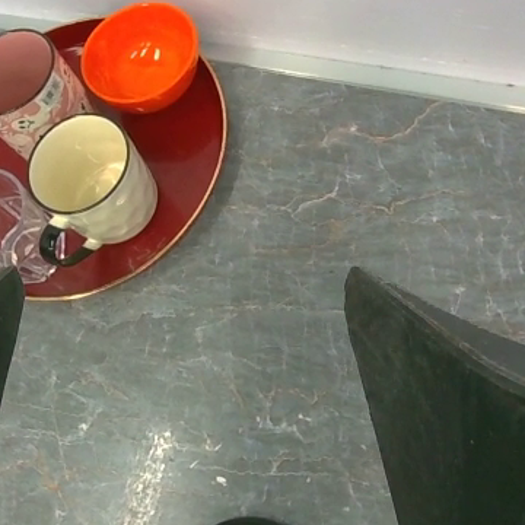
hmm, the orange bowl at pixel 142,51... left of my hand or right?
I'm going with left.
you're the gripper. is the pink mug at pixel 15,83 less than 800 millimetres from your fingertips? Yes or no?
yes
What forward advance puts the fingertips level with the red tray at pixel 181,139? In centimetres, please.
31.0 centimetres.
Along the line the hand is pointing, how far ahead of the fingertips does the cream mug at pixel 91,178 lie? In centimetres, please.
That'd be 24.6 centimetres.
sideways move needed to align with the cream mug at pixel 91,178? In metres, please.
Estimate: 0.079 metres left.
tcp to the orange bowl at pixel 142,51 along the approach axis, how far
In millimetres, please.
Close to 383 millimetres.
